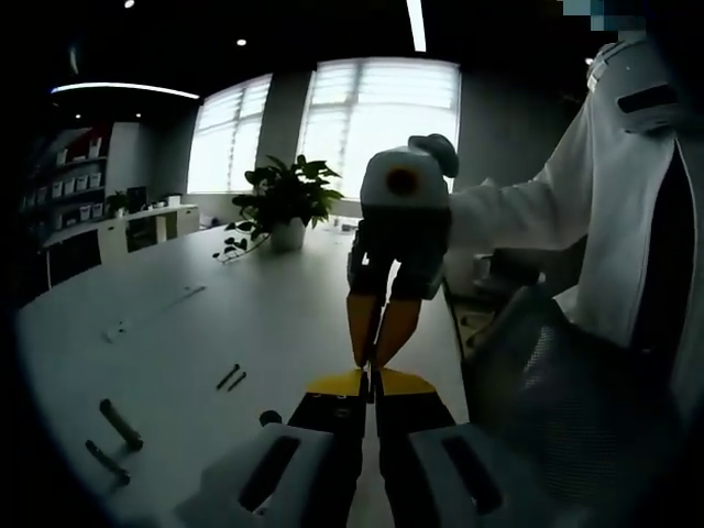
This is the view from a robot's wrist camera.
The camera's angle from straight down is 72°.
